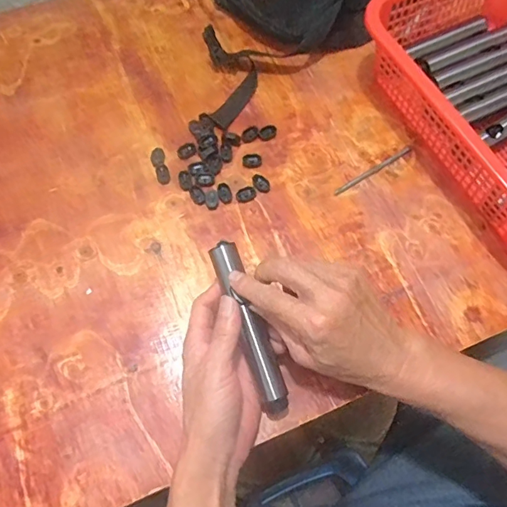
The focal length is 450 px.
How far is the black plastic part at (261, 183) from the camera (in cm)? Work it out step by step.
Edges: (253, 176), (269, 191)
True span ~ 2.5 cm
Span in pixels = sqrt((269 - 253)**2 + (191 - 176)**2) = 22 px
Depth = focal length * true span / span in pixels = 450 * 2.5 / 22 = 51.1 cm
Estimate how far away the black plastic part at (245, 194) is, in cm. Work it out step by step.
Edges: (235, 194), (256, 194)
True span ~ 2.3 cm
Span in pixels = 256 - 235 = 21 px
Depth = focal length * true span / span in pixels = 450 * 2.3 / 21 = 49.3 cm
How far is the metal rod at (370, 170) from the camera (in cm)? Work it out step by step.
Edges: (334, 194), (412, 147)
True span ~ 10.2 cm
Span in pixels = sqrt((412 - 334)**2 + (194 - 147)**2) = 91 px
Depth = focal length * true span / span in pixels = 450 * 10.2 / 91 = 50.4 cm
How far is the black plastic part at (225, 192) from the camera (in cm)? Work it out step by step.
Edges: (221, 183), (228, 203)
True span ~ 2.4 cm
Span in pixels = sqrt((228 - 221)**2 + (203 - 183)**2) = 21 px
Depth = focal length * true span / span in pixels = 450 * 2.4 / 21 = 51.4 cm
